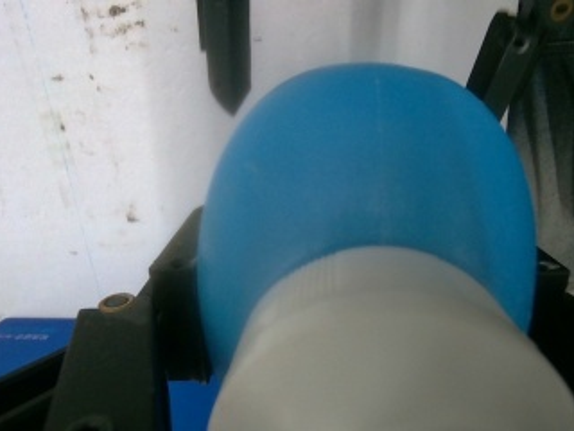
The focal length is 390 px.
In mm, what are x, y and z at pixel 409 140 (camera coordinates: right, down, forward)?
(25, -15, 78)

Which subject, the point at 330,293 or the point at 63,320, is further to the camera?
the point at 63,320

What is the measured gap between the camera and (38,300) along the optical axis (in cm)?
31.8

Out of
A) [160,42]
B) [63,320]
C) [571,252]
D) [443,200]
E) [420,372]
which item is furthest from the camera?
[571,252]

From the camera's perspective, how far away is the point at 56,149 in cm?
27.5

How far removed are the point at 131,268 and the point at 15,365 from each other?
0.10 m

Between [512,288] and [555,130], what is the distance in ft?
1.13

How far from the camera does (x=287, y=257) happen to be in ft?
0.25

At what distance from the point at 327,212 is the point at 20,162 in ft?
0.94

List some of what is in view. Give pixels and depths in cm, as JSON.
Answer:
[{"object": "blue bottle", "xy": [370, 207], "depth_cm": 7.5}]

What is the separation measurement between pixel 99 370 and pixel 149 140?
8.69 inches

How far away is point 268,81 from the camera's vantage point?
24.4 centimetres

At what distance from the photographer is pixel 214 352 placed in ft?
0.30

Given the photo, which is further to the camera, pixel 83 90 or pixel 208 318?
pixel 83 90

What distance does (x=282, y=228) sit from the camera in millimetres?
79

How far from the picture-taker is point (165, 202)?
278 mm

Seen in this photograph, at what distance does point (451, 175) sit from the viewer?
7.7 cm

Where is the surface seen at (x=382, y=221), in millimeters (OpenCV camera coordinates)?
(18, 1, 74)
